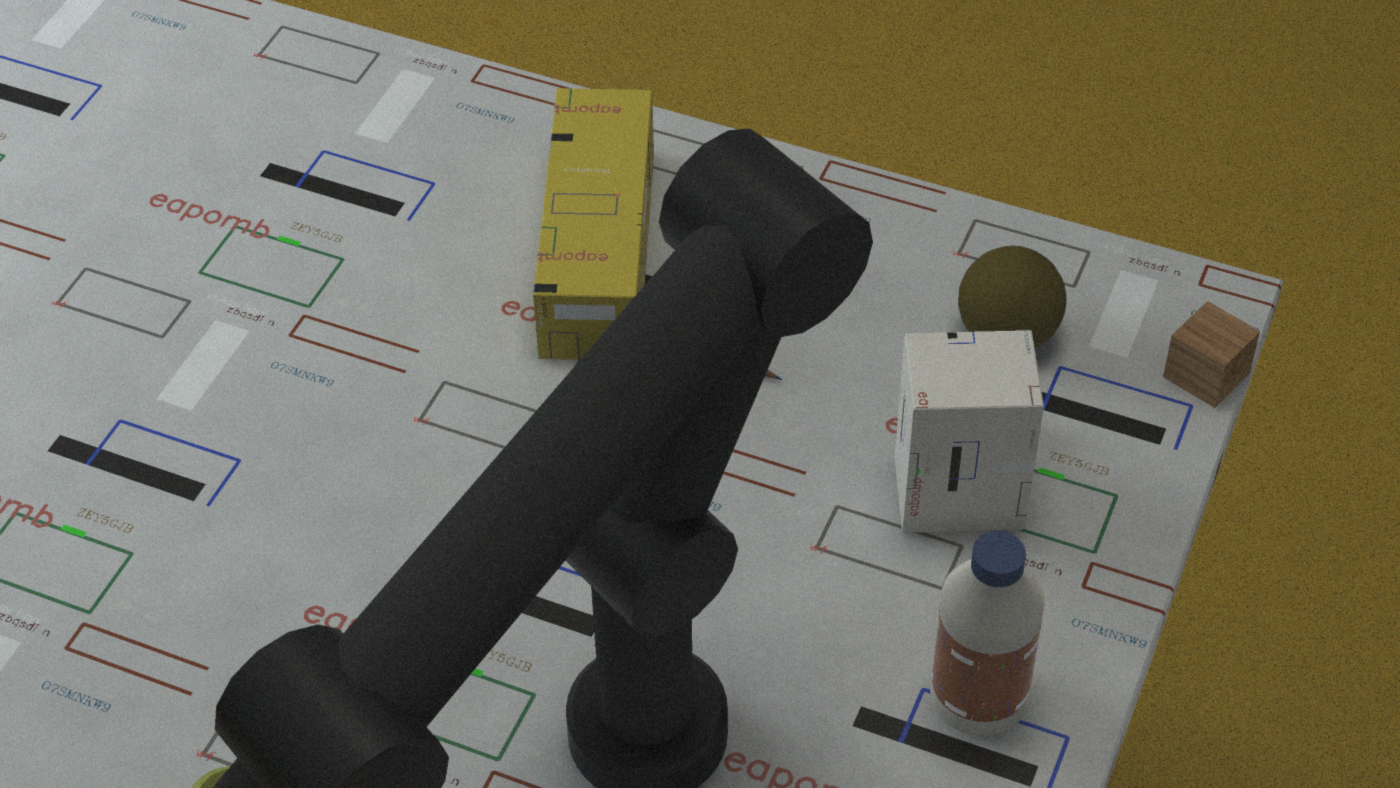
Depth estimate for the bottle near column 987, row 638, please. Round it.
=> Approximately 1.4 m
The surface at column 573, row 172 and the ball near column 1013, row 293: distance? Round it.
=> Approximately 0.3 m
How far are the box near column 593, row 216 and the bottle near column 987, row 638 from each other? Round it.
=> Approximately 0.4 m
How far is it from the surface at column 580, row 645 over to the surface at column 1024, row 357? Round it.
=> Approximately 0.3 m
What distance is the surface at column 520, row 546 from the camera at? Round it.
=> Approximately 1.1 m
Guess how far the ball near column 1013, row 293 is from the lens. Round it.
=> Approximately 1.6 m
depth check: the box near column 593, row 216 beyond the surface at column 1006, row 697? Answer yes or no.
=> Yes
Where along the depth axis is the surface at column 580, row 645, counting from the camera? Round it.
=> Approximately 1.5 m
